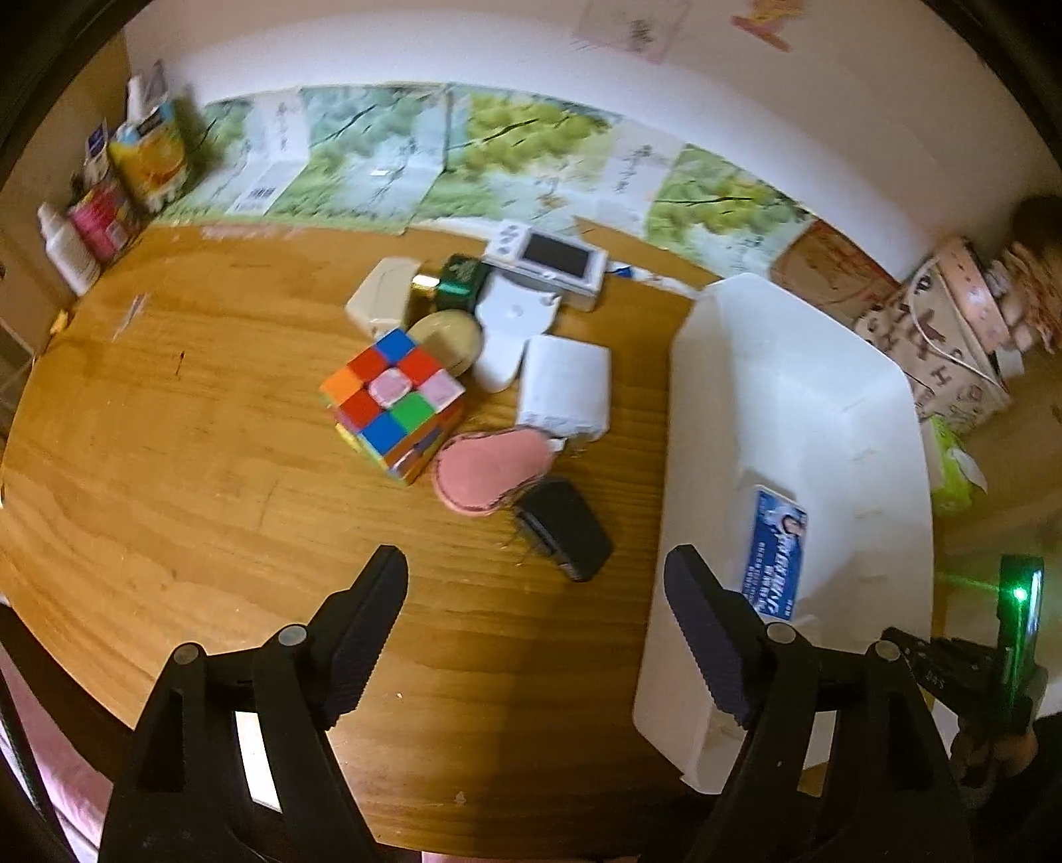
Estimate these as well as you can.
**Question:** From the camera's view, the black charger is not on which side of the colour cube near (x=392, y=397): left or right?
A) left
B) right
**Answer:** A

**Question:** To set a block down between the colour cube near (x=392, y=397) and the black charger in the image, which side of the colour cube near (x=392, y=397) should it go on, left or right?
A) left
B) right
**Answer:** B

